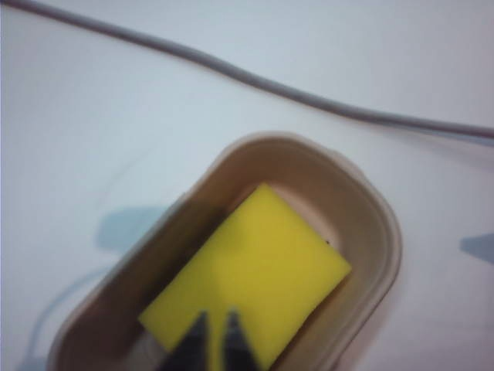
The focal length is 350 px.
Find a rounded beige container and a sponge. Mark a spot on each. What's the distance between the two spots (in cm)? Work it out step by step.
Rounded beige container: at (102, 336), depth ≈ 19.1 cm
Sponge: at (265, 266), depth ≈ 19.5 cm
Gap in the image plane ≈ 9.6 cm
Depth gap = 19.5 − 19.1 = 0.4 cm
Straight-line distance = √(gap in the image plane² + depth gap²) = √(9.6² + 0.4²) = 9.6 cm
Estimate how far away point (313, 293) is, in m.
0.19
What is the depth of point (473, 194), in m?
0.24
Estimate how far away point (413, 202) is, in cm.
23.9
